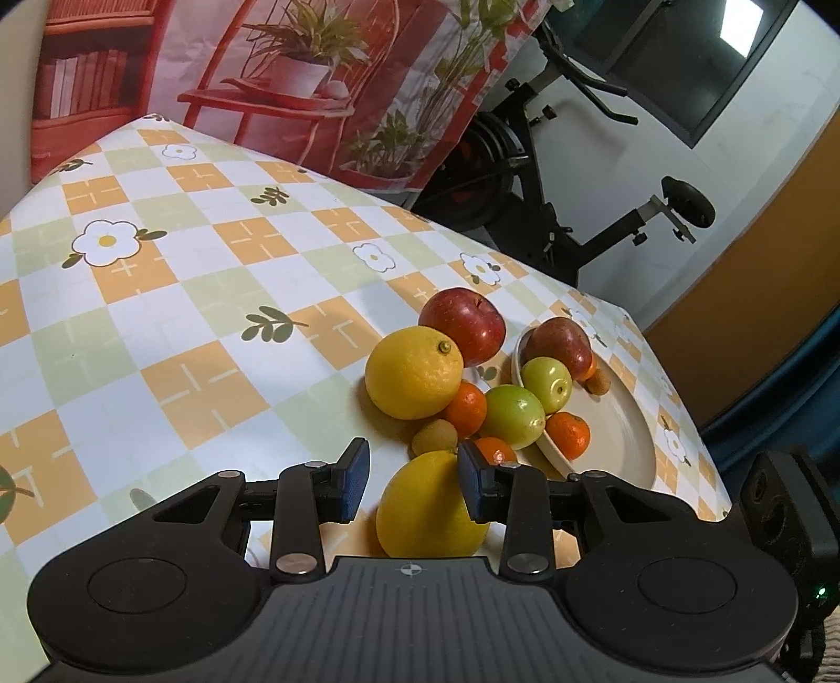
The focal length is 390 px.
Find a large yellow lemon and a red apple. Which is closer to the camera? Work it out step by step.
Large yellow lemon: pixel (428, 510), depth ≈ 14.9 cm
Red apple: pixel (465, 326), depth ≈ 26.5 cm
Comparison: 14.9 < 26.5
Closer: large yellow lemon
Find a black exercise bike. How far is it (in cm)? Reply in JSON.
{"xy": [528, 166], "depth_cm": 121.0}
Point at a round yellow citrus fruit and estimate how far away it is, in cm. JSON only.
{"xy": [415, 372], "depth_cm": 21.2}
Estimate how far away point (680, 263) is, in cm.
122.2
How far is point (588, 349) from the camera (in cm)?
33.4
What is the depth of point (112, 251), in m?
0.21
